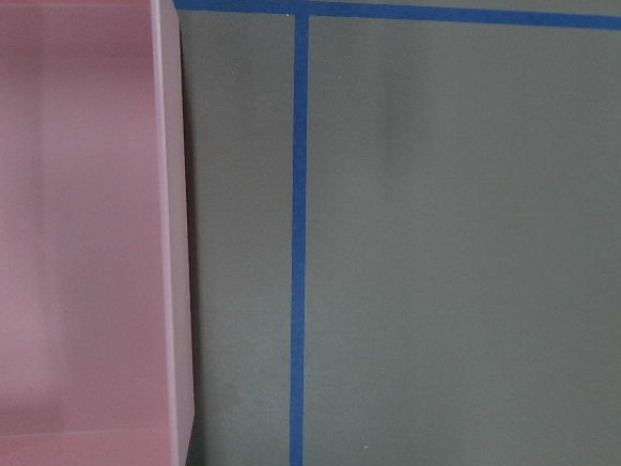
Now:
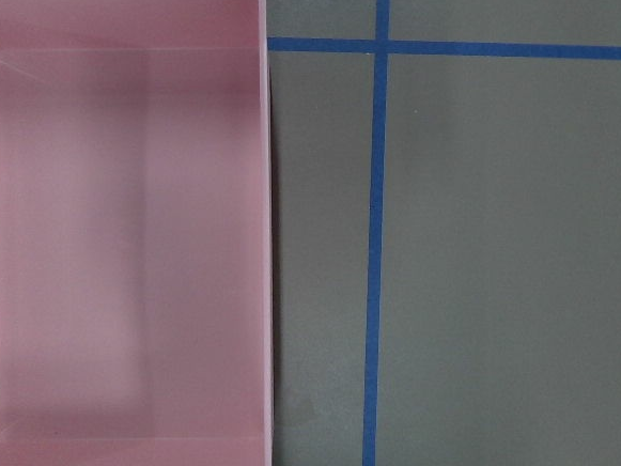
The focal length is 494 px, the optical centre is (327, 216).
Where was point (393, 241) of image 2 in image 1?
[318, 215]
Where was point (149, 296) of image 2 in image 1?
[52, 280]
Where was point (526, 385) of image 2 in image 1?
[454, 359]
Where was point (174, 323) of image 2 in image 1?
[82, 308]
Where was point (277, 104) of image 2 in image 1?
[189, 68]
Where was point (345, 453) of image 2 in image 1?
[272, 437]
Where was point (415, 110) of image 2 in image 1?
[339, 77]
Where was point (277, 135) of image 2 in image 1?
[190, 102]
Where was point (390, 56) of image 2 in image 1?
[311, 18]
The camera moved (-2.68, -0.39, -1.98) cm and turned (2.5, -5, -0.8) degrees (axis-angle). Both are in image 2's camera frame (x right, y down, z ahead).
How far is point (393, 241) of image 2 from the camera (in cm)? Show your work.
Match in image 1: (318, 215)
Lens distortion: small
With the camera's turn undone = (318, 215) rotated by (-2.5, 5, 0.8) degrees = (361, 237)
Shift in x = 361 - 393 = -32 px
Pixels from centre = 361 - 327 = 34 px
Depth = (focal length * move right - pixels from centre * move ahead) / shift = (494 * (-2.68) - 34 * (-1.98)) / (-32) = (-1323.92 - (-67.32)) / (-32) = -1256.6 / (-32) = 39.3 cm
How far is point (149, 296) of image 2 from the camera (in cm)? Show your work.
Match in image 1: (52, 280)
Lens distortion: small
With the camera's turn undone = (52, 280) rotated by (-2.5, 5, 0.8) degrees = (104, 295)
Shift in x = 104 - 149 = -45 px
Pixels from centre = 104 - 327 = -223 px
Depth = (focal length * move right - pixels from centre * move ahead) / shift = (494 * (-2.68) - (-223) * (-1.98)) / (-45) = (-1323.92 - 441.54) / (-45) = -1765.46 / (-45) = 39.2 cm
